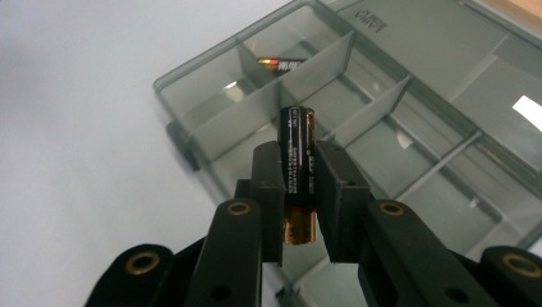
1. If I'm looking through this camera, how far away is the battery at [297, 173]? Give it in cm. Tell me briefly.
10.0 centimeters.
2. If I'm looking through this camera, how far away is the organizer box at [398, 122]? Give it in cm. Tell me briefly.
19.8 centimeters.
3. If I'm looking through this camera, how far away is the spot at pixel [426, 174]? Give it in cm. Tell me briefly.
17.2 centimeters.
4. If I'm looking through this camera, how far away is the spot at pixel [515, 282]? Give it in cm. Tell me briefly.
5.0 centimeters.
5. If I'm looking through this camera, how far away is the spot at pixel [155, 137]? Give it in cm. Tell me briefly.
20.8 centimeters.
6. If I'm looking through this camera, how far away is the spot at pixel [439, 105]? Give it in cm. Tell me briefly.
16.2 centimeters.
